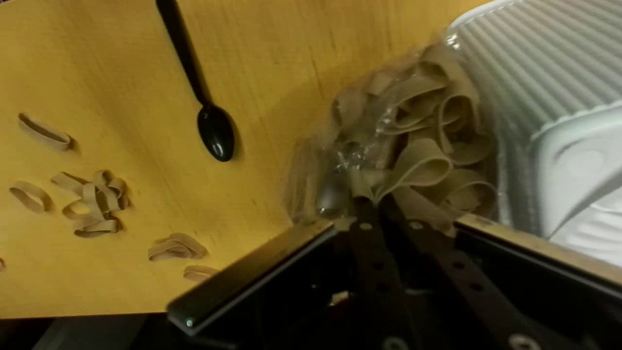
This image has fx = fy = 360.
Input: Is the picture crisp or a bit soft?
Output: A bit soft and grainy
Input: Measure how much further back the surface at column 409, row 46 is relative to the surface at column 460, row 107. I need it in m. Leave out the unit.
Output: 0.111
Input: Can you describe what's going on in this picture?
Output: A dark gripper reaches over a yellowish wooden table toward a clear plastic bag full of tan, rubber-band-like loops. More of the loops lie loose on the left, near a black spoon. A white ribbed plastic container sits on the right.
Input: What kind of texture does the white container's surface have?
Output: Parallel raised ridges
